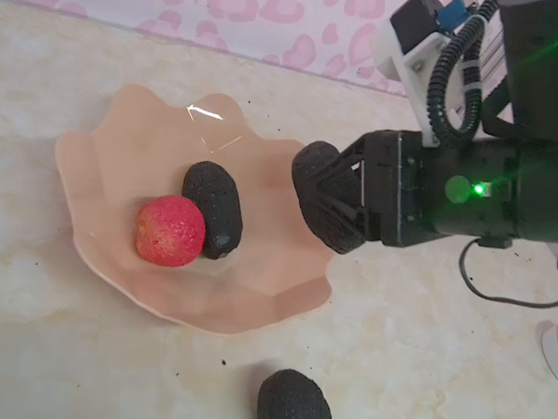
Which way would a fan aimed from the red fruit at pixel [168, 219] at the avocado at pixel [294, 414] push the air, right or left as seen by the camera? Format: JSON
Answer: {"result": "right"}
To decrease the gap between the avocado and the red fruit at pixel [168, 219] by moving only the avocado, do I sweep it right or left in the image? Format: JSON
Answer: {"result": "left"}
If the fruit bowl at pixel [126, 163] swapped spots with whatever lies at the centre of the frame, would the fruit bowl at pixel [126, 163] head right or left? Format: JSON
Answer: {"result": "right"}
